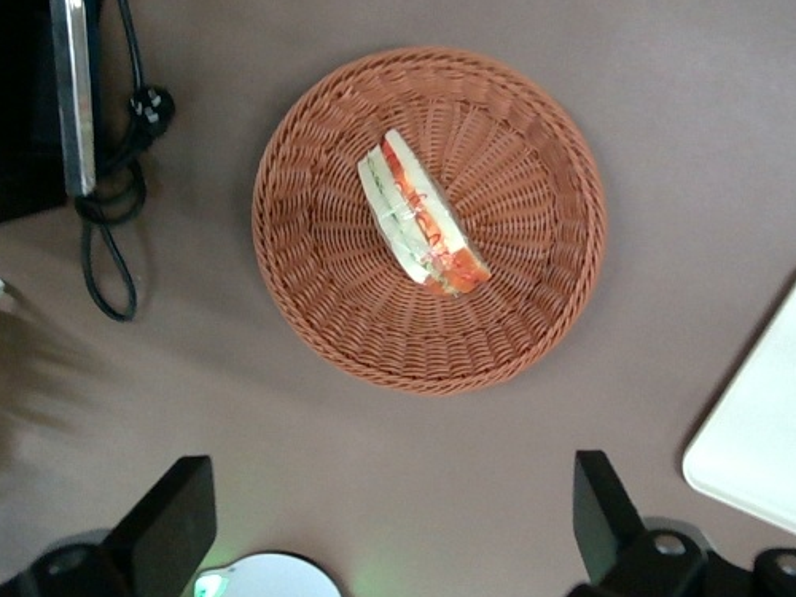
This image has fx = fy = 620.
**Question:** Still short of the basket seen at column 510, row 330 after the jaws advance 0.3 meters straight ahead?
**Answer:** Yes.

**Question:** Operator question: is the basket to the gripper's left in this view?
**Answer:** No.

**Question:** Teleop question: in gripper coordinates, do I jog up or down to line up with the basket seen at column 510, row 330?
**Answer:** Down.

